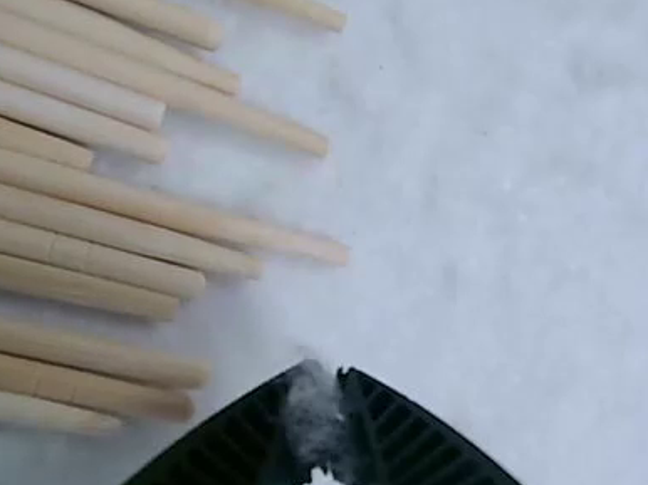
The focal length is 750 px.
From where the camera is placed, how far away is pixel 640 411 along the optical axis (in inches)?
6.52

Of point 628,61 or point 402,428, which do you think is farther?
point 628,61

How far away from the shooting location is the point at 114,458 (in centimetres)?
13.3

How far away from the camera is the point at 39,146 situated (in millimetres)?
136

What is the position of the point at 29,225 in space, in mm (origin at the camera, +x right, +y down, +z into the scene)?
(-50, -3, 134)

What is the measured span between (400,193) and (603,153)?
0.052 m

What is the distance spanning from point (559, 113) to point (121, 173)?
9.5 centimetres

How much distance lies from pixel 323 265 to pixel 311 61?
41 millimetres

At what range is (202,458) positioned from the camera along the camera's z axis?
107 millimetres

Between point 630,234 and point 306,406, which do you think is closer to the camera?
point 306,406

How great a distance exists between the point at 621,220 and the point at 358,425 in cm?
9.0

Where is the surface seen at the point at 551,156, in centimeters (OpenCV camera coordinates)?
(5.1, -1.9, 16.8)

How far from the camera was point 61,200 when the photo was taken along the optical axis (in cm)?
13.7

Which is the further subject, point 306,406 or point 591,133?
point 591,133

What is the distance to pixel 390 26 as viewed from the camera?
161 millimetres

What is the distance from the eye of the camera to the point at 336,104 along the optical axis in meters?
0.155

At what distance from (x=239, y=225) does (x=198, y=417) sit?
0.036m

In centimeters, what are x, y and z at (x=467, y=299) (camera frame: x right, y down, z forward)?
(3.0, 1.2, 15.8)

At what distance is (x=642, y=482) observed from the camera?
16.3 centimetres

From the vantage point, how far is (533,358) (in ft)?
0.526
